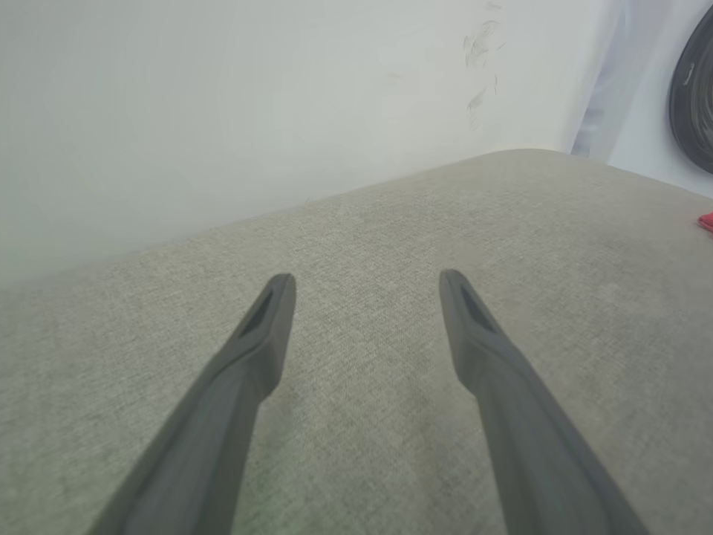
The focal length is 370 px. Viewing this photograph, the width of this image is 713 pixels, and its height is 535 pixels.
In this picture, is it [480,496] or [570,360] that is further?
[570,360]

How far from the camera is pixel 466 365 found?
85 millimetres

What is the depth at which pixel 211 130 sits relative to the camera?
0.395m

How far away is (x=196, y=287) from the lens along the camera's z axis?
205 millimetres

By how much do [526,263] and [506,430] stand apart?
0.178 meters

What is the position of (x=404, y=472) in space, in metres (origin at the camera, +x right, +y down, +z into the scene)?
(0.016, 0.067, 0.120)

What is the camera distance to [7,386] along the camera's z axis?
0.491 ft

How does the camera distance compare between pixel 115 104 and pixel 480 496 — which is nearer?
pixel 480 496

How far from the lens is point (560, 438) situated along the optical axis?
0.060m

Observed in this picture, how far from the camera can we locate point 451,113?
0.602m

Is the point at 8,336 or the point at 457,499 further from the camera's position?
the point at 8,336

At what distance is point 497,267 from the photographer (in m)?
0.216

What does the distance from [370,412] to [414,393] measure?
1.9 cm

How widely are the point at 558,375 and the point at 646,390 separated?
0.038m

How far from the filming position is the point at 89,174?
34.8 cm

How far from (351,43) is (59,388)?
17.76 inches

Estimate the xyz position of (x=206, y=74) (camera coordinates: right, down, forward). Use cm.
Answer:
(-14.9, -19.3, 36.6)

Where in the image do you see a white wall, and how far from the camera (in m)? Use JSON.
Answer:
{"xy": [136, 111], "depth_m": 0.347}
